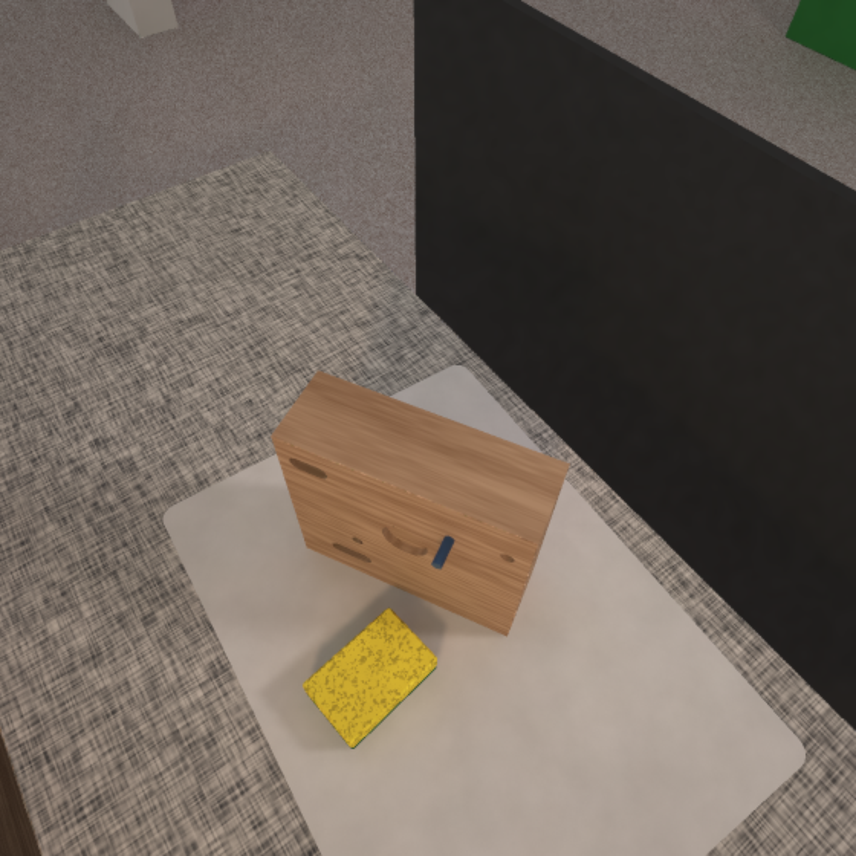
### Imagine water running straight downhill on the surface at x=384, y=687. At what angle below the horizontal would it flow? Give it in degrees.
Approx. 0 degrees.

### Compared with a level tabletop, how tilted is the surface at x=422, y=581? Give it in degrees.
Approx. 90 degrees.

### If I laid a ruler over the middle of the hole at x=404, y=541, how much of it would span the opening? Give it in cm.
Approx. 4.1 cm.

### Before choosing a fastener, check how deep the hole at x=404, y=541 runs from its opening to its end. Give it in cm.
Approx. 0.8 cm.

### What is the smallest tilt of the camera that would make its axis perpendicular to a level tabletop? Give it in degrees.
Approx. 35 degrees.

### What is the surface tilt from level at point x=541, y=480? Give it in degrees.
Approx. 0 degrees.

